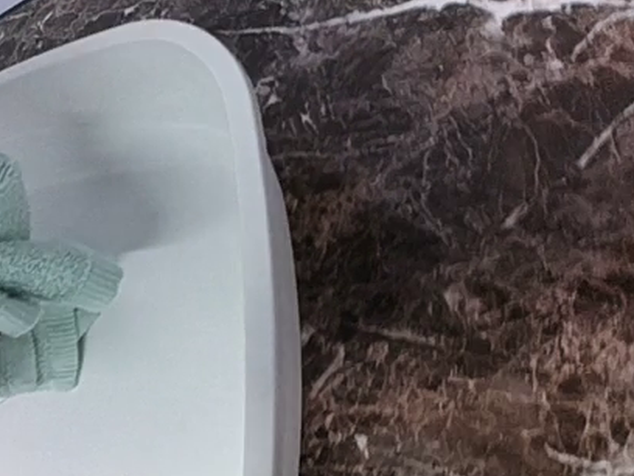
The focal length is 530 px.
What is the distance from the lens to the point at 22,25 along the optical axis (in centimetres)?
36.3

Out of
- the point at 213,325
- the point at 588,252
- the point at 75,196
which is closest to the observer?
the point at 588,252

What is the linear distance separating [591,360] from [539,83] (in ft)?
0.364

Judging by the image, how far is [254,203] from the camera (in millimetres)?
139

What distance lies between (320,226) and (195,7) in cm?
16.0

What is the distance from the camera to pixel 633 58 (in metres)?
0.189

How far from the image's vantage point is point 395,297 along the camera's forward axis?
0.671 feet

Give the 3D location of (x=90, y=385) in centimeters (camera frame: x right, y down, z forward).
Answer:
(-11.2, 7.4, 24.2)

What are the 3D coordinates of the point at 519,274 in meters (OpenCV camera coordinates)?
(0.076, 0.013, 0.189)

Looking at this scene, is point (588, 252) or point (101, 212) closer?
point (588, 252)

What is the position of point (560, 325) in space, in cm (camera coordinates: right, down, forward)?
(8.9, 3.2, 17.9)

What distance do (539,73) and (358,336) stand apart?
0.131 metres

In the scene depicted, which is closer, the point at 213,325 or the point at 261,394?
the point at 261,394

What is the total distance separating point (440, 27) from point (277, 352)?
6.64 inches

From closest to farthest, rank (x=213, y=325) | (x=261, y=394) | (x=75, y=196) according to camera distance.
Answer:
(x=261, y=394)
(x=213, y=325)
(x=75, y=196)

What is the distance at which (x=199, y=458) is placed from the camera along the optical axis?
0.706 ft

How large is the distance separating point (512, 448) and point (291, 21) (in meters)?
0.219

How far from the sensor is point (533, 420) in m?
0.174

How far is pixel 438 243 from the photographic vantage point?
0.204m

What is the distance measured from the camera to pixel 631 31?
191mm

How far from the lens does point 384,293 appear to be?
20.7cm

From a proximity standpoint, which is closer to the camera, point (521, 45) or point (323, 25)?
point (521, 45)

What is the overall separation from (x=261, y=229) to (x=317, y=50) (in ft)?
0.461
